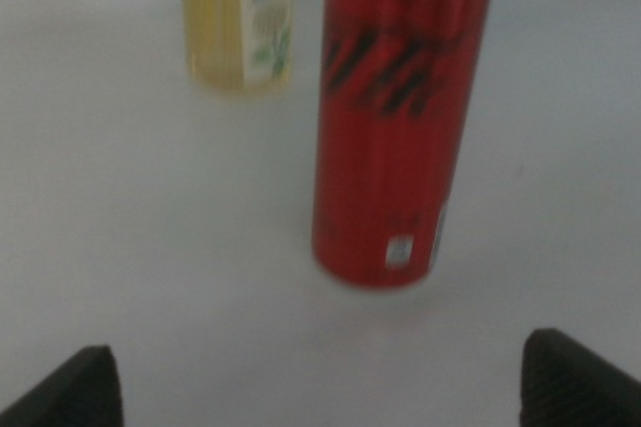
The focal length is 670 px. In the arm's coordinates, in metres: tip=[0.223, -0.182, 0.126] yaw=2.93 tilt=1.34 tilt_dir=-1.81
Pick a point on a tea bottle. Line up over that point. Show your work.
Tea bottle: at (238, 18)
Spot straight below the gripper: below the image
Offset right in the image ≈ -0.037 m
Offset up in the image ≈ 0.336 m
Image right, in the arm's axes = (cos(yaw), sin(yaw)) = (cos(2.93), sin(2.93)) = (-0.978, 0.210)
Image up, in the arm's axes = (-sin(yaw), cos(yaw)) = (-0.210, -0.978)
Move = offset right × image right + offset up × image up = -0.037 × (-0.978, 0.210) + 0.336 × (-0.210, -0.978) = (-0.034, -0.336) m
Goal = tip + move = (0.223, -0.182) + (-0.034, -0.336) = (0.189, -0.518) m
Length of the move = √((-0.034)² + (-0.336)²) = 0.338 m
Lined up before moving (within 0.02 m)? 0.338 ≥ 0.02, so no
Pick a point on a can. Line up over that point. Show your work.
Can: at (398, 114)
Spot straight below the gripper: below the image
Offset right in the image ≈ 0.031 m
Offset up in the image ≈ 0.124 m
Image right, in the arm's axes = (cos(yaw), sin(yaw)) = (cos(2.93), sin(2.93)) = (-0.978, 0.210)
Image up, in the arm's axes = (-sin(yaw), cos(yaw)) = (-0.210, -0.978)
Move = offset right × image right + offset up × image up = 0.031 × (-0.978, 0.210) + 0.124 × (-0.210, -0.978) = (-0.056, -0.115) m
Goal = tip + move = (0.223, -0.182) + (-0.056, -0.115) = (0.167, -0.297) m
Length of the move = √((-0.056)² + (-0.115)²) = 0.128 m
Lined up before moving (within 0.02 m)? 0.128 ≥ 0.02, so no
